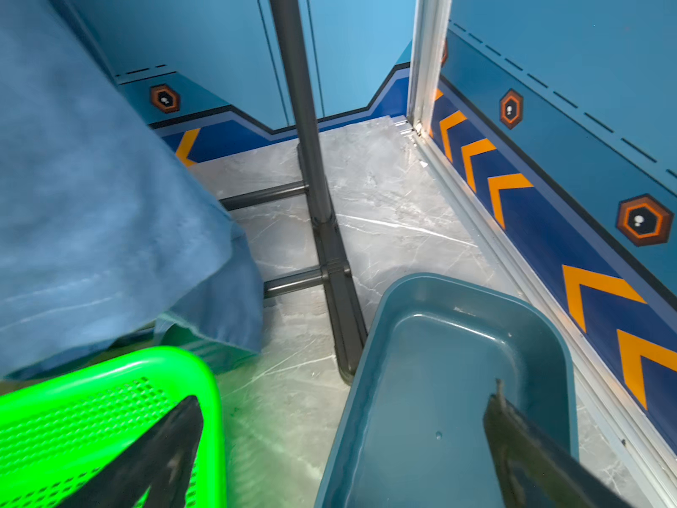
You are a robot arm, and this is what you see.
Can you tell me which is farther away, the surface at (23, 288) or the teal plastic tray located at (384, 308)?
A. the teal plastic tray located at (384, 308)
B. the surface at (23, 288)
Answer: A
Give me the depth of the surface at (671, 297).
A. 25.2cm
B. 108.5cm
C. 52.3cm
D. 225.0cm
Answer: A
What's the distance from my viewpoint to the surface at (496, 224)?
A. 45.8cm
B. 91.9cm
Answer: A
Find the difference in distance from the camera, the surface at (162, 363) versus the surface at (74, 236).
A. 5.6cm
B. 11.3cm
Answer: B
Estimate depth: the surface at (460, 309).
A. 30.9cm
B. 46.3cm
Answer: A
